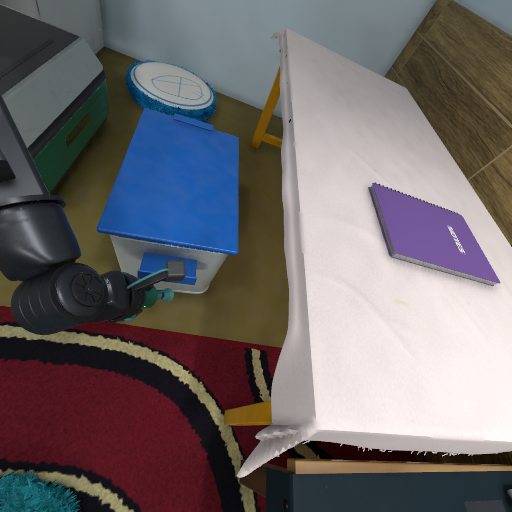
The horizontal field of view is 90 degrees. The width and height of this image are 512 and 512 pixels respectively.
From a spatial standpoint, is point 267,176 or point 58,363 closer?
point 58,363

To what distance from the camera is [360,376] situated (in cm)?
24.5

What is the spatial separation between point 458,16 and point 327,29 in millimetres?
455

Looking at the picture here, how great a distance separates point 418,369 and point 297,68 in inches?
27.75

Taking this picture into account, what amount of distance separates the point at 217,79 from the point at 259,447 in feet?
4.717

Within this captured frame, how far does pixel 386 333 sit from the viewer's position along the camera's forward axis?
0.932 ft

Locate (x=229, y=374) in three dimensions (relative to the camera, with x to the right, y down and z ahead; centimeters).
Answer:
(-6.1, 27.3, 58.8)

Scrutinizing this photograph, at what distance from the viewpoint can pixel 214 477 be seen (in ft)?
1.583

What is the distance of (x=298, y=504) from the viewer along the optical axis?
26.5cm

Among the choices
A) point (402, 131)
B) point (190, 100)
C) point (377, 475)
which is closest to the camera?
point (377, 475)

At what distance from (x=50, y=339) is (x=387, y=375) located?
1.964ft

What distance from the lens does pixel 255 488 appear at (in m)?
0.421

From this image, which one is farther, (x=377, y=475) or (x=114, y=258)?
(x=114, y=258)

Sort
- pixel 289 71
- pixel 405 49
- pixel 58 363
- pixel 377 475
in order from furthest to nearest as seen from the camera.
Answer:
pixel 405 49 → pixel 289 71 → pixel 58 363 → pixel 377 475

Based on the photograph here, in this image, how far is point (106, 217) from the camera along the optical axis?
43.3 centimetres

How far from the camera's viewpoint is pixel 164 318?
0.608m

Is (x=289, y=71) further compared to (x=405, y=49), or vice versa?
(x=405, y=49)

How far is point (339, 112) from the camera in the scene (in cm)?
58.4

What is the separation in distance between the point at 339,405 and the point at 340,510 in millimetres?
154

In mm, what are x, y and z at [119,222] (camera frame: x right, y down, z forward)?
(-234, -57, 437)

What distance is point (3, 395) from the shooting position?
17.46 inches

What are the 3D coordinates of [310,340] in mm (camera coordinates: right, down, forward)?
(53, 83, 249)

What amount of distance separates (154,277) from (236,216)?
0.802 feet
